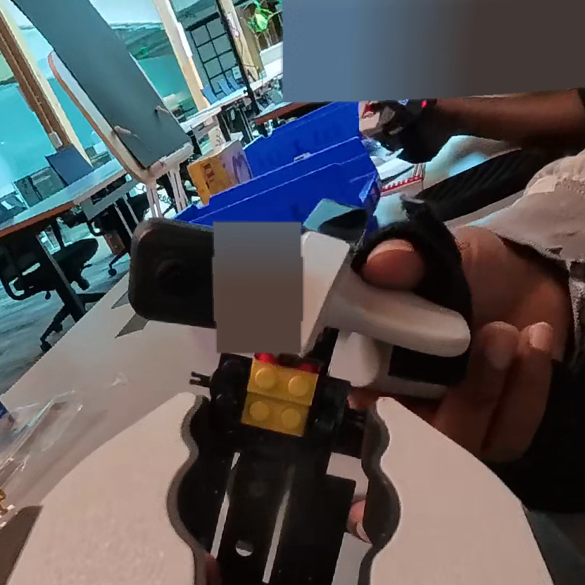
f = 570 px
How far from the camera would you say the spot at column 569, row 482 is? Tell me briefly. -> Measured from the camera, the spot at column 569, row 482 is 9.5 inches away.
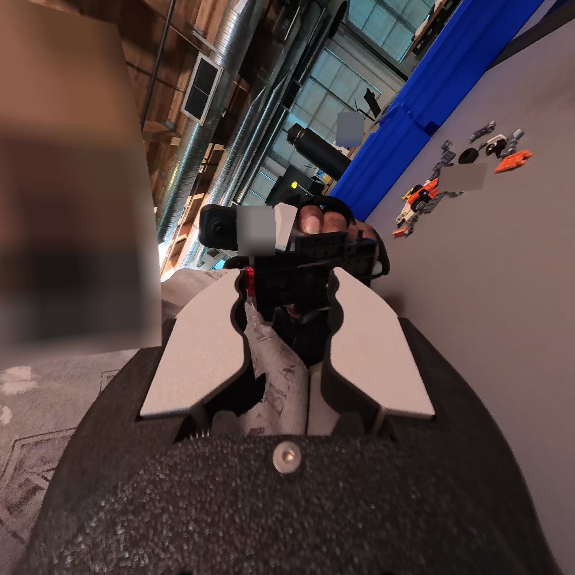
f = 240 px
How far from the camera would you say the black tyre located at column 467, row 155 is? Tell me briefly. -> Measured from the camera, the black tyre located at column 467, row 155 is 12.5 inches away.
